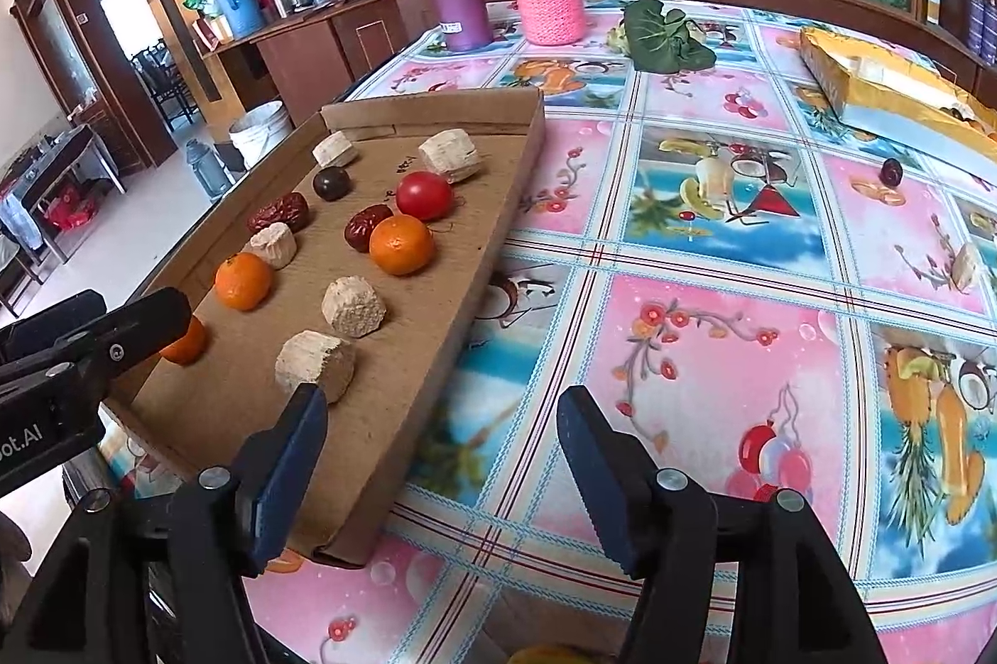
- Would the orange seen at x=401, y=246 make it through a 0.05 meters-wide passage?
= Yes
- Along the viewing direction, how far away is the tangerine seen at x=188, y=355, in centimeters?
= 22.7
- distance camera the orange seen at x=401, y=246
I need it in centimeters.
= 22.0
